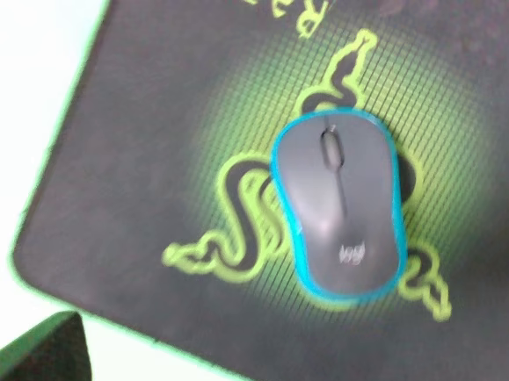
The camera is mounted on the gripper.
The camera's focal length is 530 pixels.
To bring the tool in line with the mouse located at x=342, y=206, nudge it right.
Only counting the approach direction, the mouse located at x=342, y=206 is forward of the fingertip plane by 11.8 cm.
